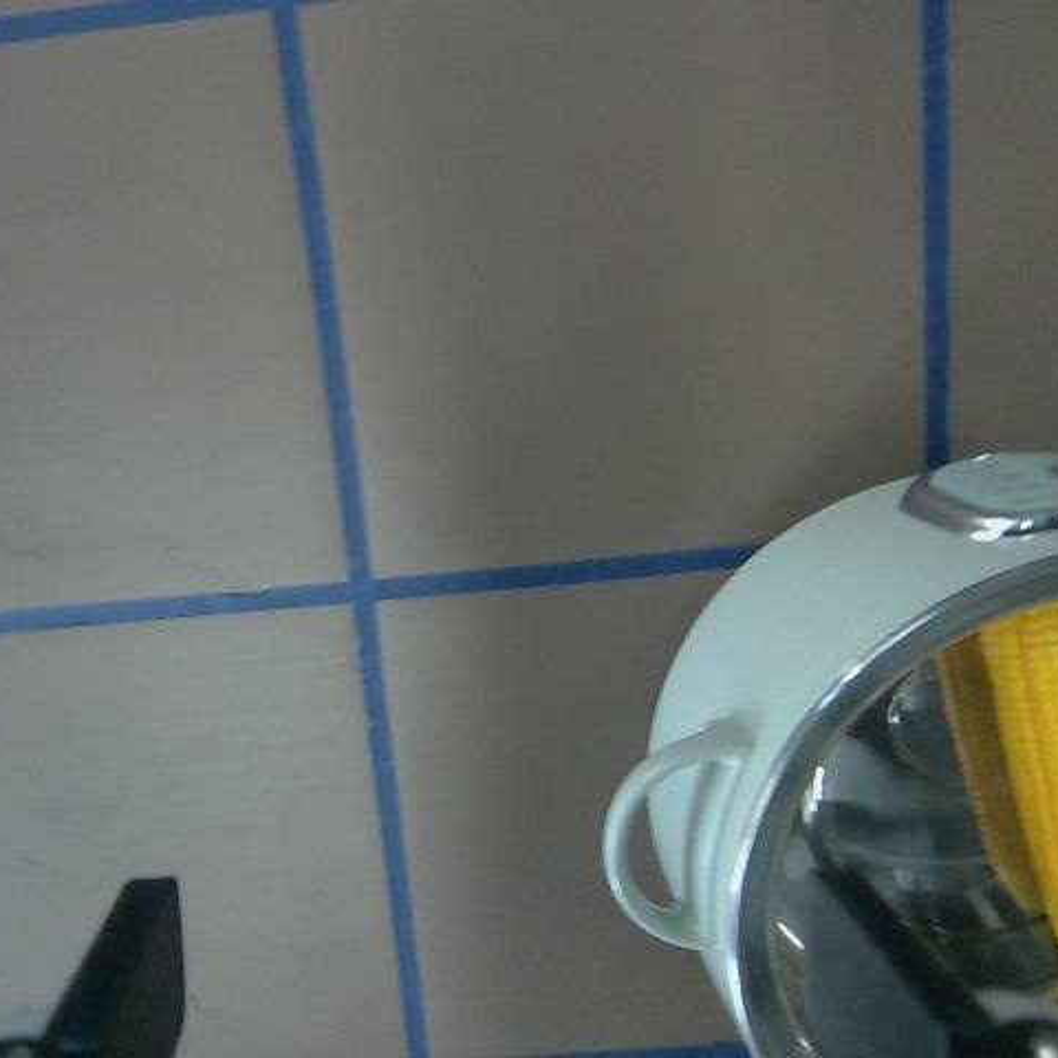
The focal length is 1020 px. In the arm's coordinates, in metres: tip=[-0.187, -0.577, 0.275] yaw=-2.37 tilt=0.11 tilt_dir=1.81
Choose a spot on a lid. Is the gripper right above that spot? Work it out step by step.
Lid: at (920, 880)
Going straight down, the gripper lands at: (469, 544)
Gap right in the picture ≈ 0.175 m
Gap up in the picture ≈ -0.123 m
Picture right, in the arm's axes = (cos(yaw), sin(yaw)) = (cos(-2.37), sin(-2.37)) = (-0.717, -0.697)
Picture up, in the arm's axes = (-sin(yaw), cos(yaw)) = (0.697, -0.717)
Move = gap right × picture right + gap up × picture up = 0.175 × (-0.717, -0.697) + (-0.123) × (0.697, -0.717) = (-0.211, -0.034) m
Target = tip + move = (-0.187, -0.577) + (-0.211, -0.034) = (-0.398, -0.611) m
Distance to move = √((-0.211)² + (-0.034)²) = 0.214 m
Lined up (within 0.02 m)? 0.214 ≥ 0.02, so no
